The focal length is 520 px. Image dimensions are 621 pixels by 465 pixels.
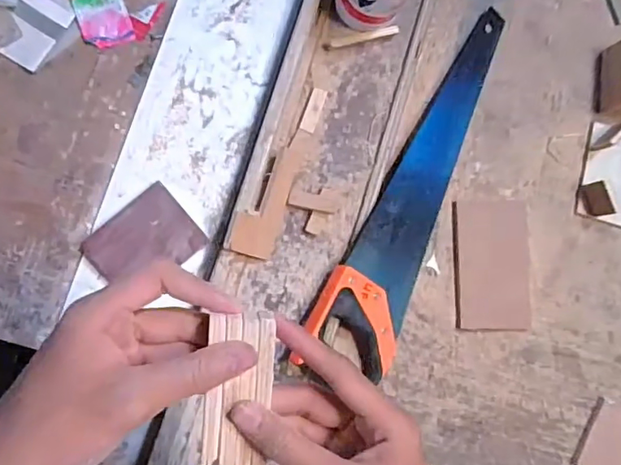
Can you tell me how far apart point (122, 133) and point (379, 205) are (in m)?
0.311

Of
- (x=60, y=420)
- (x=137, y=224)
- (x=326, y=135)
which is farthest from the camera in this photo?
(x=326, y=135)

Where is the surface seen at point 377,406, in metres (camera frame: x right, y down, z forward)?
(0.035, 0.094, 0.291)

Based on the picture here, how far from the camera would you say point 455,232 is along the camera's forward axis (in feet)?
2.176

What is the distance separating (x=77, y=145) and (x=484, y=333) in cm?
53.1

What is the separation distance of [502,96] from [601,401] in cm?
39.5

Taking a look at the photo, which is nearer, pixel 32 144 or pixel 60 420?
pixel 60 420

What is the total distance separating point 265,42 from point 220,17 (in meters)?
0.061

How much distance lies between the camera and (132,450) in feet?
1.833

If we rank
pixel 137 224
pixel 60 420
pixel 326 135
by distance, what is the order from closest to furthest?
pixel 60 420
pixel 137 224
pixel 326 135

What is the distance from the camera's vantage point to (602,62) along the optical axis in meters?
0.725

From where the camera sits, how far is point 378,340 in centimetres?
60.3

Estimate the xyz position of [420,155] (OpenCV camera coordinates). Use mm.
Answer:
(130, -94, 652)

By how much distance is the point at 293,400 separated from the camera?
1.014ft

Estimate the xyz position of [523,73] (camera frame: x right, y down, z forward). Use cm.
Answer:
(27.2, -20.7, 71.0)

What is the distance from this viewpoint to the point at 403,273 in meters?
0.630

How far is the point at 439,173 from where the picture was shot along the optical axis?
664mm

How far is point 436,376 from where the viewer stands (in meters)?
0.645

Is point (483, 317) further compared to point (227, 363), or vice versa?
point (483, 317)

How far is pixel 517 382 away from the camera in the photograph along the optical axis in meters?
0.663

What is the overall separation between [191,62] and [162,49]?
0.038m

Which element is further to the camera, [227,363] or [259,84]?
[259,84]

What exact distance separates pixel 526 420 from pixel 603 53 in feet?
1.580
